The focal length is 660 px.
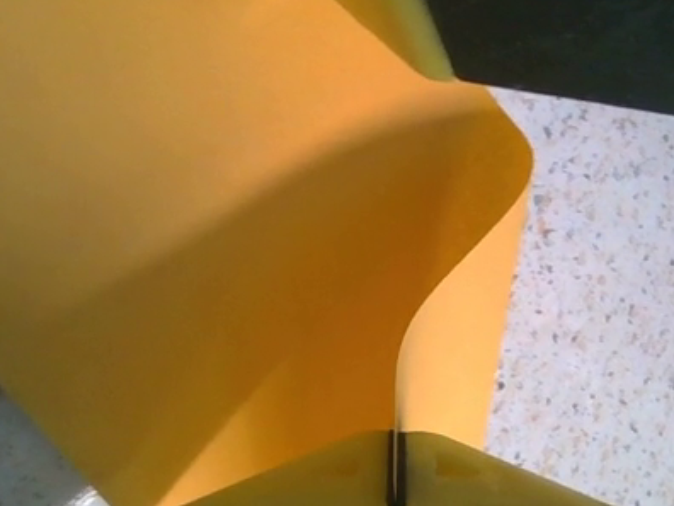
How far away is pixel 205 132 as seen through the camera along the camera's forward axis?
0.327ft

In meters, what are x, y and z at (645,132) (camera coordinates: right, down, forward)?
(0.087, -0.034, 0.178)

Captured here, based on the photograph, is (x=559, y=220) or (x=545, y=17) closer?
(x=545, y=17)

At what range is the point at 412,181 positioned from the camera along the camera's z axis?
0.13 meters

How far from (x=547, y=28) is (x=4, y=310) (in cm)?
7.5

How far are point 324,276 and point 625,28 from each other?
67mm

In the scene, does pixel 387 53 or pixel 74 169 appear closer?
pixel 74 169

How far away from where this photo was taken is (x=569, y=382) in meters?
0.17

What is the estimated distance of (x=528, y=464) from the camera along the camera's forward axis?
0.17 meters

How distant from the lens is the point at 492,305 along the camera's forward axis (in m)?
0.15

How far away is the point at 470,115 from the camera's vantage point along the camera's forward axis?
0.13 metres

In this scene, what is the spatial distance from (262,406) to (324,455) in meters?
0.03

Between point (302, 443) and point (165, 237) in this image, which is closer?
point (165, 237)

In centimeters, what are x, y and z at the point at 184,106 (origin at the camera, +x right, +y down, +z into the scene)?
(-2.2, -2.1, 9.7)

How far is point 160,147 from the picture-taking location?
9.6cm

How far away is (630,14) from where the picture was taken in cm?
6.6

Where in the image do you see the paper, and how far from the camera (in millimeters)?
(184,154), 98 millimeters

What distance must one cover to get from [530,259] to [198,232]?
8.6 cm
